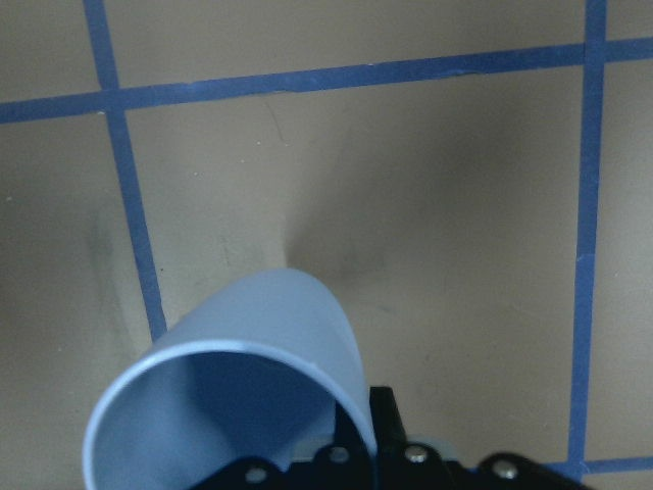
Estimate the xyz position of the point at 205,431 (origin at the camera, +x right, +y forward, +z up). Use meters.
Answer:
(-0.044, 0.171, -0.067)

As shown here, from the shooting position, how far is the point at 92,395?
0.916 feet

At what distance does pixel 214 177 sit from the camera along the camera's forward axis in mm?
243

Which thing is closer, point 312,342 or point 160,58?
point 312,342

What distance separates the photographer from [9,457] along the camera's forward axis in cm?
29.2

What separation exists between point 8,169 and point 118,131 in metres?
0.06

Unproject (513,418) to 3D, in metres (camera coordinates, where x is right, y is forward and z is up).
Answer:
(0.107, 0.275, -0.100)

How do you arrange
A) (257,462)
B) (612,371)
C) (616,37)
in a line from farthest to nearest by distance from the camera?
(612,371), (616,37), (257,462)

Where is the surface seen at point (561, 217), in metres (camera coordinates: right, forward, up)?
(0.120, 0.243, 0.014)

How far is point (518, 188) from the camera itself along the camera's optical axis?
0.24 meters

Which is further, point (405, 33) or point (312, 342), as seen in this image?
point (405, 33)

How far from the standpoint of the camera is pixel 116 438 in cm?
13.5

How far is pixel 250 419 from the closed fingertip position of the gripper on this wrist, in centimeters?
5.1

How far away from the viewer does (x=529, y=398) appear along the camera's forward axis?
27.2 centimetres

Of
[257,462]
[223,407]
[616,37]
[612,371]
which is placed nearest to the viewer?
[257,462]

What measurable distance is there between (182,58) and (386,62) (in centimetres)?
9.8

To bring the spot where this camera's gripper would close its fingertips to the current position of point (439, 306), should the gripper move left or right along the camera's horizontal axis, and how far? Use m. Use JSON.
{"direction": "right", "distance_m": 0.048}

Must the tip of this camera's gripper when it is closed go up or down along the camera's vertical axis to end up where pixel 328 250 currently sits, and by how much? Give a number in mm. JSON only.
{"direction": "up", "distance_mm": 55}

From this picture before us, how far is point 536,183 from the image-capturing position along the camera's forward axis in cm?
23.9

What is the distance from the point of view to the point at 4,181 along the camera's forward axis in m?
0.25

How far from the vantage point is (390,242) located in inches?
9.83

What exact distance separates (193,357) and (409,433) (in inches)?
6.12

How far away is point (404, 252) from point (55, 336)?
0.20 m

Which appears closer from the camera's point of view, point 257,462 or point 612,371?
point 257,462

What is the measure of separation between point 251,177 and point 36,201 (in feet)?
0.38

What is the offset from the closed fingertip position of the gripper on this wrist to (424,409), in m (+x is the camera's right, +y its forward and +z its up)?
(0.044, 0.115, -0.038)
